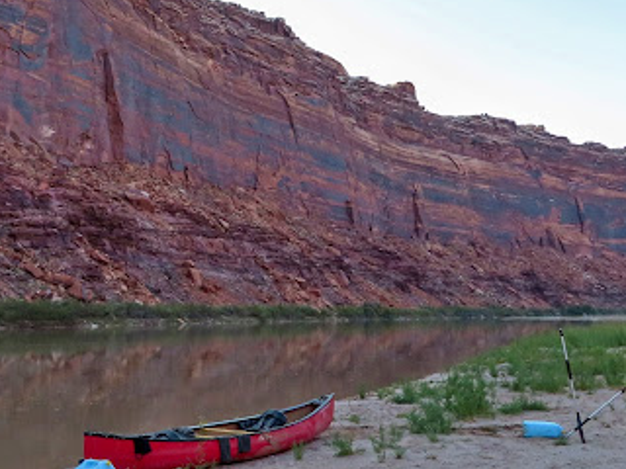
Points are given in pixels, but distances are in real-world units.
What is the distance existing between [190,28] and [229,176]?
14.5 meters

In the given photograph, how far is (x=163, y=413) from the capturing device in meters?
14.1

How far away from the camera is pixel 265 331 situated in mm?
44423

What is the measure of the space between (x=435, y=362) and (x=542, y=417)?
15882 millimetres

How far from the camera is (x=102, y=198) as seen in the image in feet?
162

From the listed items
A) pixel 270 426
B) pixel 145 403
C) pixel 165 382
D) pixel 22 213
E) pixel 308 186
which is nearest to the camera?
pixel 270 426

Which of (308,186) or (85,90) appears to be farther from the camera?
(308,186)

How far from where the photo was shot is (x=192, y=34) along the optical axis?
7280 centimetres

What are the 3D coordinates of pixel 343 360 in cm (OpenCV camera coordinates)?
(97, 425, 2785)

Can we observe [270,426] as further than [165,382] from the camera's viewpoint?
No

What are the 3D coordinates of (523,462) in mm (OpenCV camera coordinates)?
(2238, 2470, 9207)

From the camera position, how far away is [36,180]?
150ft

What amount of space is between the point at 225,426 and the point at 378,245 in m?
69.7

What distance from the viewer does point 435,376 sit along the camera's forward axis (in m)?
21.2

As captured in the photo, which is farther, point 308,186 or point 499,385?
point 308,186

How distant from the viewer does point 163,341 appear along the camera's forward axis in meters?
32.8

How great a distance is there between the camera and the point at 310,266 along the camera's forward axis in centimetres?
6537

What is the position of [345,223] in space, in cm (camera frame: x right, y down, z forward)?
(295, -100, 8106)

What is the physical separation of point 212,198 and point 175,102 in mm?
8248

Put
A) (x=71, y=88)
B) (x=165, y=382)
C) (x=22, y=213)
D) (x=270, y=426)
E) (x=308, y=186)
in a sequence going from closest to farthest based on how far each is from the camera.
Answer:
(x=270, y=426)
(x=165, y=382)
(x=22, y=213)
(x=71, y=88)
(x=308, y=186)

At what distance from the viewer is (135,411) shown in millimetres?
14232

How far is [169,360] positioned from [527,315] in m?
62.5

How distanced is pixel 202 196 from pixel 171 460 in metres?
56.1
